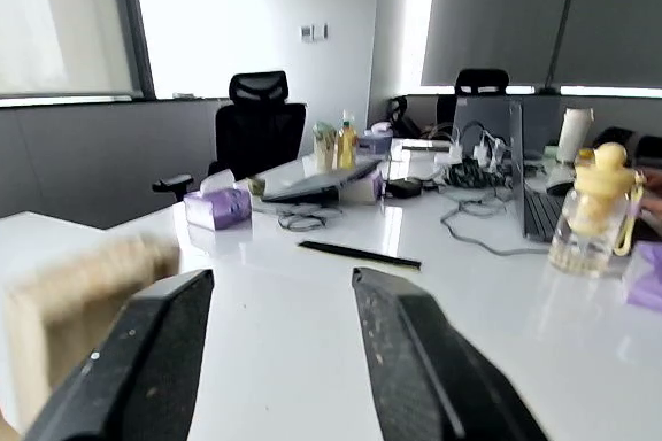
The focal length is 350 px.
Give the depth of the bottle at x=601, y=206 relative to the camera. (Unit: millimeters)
Approximately 496 mm
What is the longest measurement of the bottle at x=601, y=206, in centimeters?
Approximately 18.8 cm
